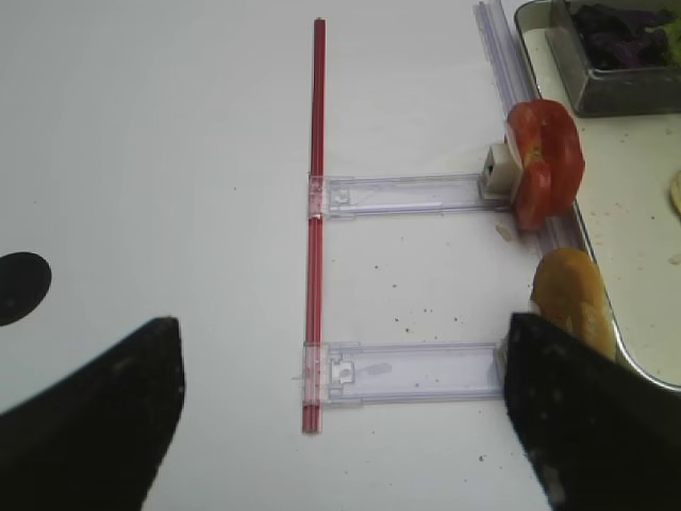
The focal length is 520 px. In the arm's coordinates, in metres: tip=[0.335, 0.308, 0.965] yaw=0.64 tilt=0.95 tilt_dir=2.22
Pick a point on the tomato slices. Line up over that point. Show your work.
Tomato slices: pixel (542, 162)
Spot straight below the gripper: (349, 478)
Gap right in the image ≈ 0.119 m
Gap up in the image ≈ 0.163 m
Image right, in the arm's axes = (cos(yaw), sin(yaw)) = (cos(0.64), sin(0.64)) = (0.802, 0.597)
Image up, in the arm's axes = (-sin(yaw), cos(yaw)) = (-0.597, 0.802)
Move = gap right × image right + gap up × image up = 0.119 × (0.802, 0.597) + 0.163 × (-0.597, 0.802) = (-0.002, 0.202) m
New position = tip + move = (0.335, 0.308) + (-0.002, 0.202) = (0.333, 0.510) m
Length of the move = √((-0.002)² + 0.202²) = 0.202 m
Lined up to begin with (within 0.02 m)? 0.202 ≥ 0.02, so no
